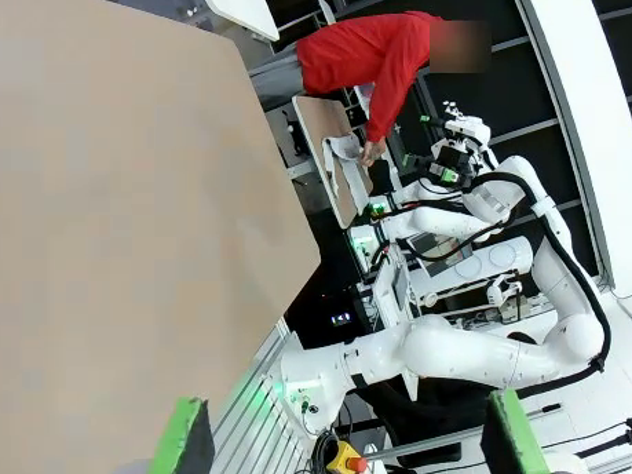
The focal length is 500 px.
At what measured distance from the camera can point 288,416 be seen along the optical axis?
3.487ft

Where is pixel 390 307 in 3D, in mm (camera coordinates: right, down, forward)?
(350, 334, 2329)

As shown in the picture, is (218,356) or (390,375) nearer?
(218,356)

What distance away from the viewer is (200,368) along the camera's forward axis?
0.61m

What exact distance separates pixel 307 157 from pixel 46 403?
171.6 centimetres

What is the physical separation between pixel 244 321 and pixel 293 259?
31.4 centimetres

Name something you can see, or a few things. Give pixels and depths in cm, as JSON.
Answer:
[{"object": "worktop", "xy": [65, 204], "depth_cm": 47.6}]

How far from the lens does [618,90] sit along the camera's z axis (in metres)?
3.45

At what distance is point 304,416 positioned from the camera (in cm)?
107.6

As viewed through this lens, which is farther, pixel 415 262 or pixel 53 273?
pixel 415 262

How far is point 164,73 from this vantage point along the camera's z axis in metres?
0.77

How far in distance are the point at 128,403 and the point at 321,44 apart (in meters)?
1.89

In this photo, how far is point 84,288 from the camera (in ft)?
1.53

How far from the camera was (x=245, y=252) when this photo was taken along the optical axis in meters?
0.85

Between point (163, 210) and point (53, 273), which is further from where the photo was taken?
point (163, 210)

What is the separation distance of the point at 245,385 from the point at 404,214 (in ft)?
4.65

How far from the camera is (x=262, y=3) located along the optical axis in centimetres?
157.0

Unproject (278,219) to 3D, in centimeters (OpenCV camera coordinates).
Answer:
(-7.9, -3.7, 105.7)
